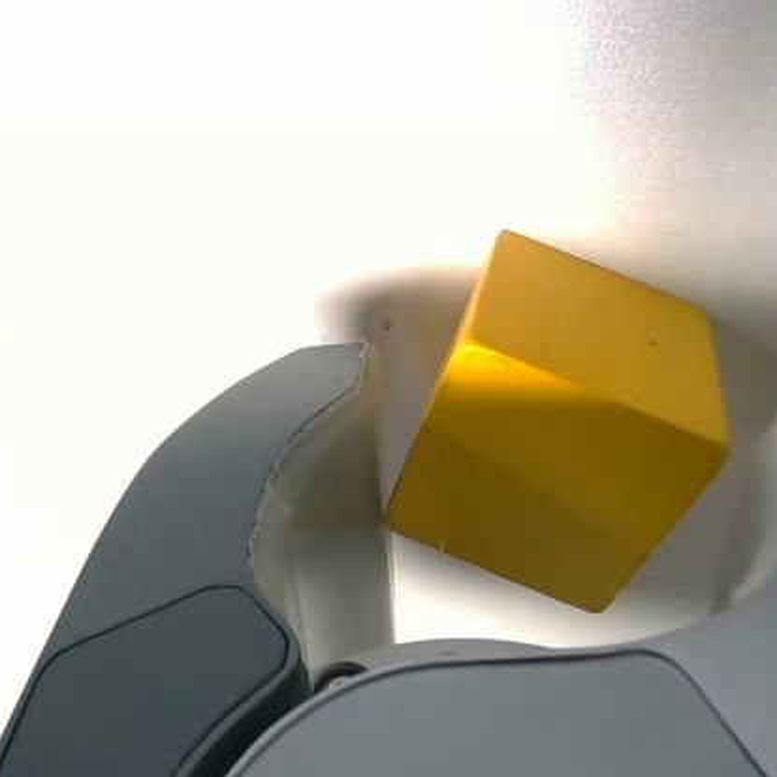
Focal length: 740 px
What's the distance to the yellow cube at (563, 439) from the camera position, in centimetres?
about 10.1 cm
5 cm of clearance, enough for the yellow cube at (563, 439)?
yes
